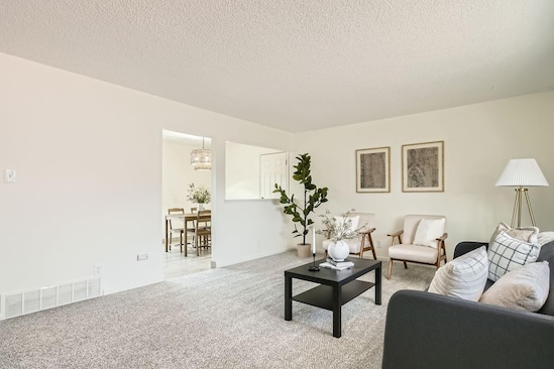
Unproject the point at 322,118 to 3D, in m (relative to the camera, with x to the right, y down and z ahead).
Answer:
(0.79, -1.13, 5.13)

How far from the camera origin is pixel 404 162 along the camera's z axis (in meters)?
4.92

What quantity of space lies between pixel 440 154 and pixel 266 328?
3.75 metres

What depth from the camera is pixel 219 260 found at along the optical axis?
15.6 ft

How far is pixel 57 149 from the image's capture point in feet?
10.7

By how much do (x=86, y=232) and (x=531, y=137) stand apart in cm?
567

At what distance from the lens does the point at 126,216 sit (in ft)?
12.3

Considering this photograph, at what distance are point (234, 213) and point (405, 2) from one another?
386cm

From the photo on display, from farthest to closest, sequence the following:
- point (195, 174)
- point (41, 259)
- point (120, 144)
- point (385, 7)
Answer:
point (195, 174), point (120, 144), point (41, 259), point (385, 7)

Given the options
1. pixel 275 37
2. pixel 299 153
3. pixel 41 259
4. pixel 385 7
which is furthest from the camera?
pixel 299 153

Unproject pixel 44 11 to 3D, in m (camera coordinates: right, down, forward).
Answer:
(-1.63, -1.22, 2.24)

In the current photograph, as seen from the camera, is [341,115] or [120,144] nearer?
[120,144]

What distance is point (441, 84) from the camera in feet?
11.5

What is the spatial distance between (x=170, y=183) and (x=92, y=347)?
216 inches

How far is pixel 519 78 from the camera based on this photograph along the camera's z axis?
10.8 ft

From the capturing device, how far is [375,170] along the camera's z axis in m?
5.25

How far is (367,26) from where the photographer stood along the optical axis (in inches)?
91.1

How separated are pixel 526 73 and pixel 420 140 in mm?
1737

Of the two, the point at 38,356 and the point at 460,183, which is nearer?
the point at 38,356

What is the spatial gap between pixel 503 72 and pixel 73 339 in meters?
4.79

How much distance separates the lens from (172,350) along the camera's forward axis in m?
2.21

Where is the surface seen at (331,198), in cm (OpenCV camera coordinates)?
(109, 27, 584)

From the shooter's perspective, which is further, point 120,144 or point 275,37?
point 120,144
